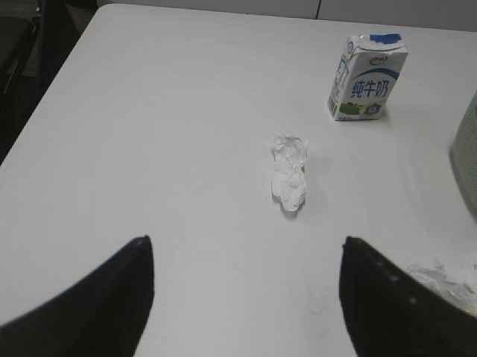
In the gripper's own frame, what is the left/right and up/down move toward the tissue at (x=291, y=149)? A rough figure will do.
right: 6cm, down: 6cm

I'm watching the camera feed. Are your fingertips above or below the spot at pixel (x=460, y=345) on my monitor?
above

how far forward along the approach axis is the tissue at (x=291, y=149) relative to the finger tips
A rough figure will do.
30cm

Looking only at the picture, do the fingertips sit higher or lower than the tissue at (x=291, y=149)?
lower

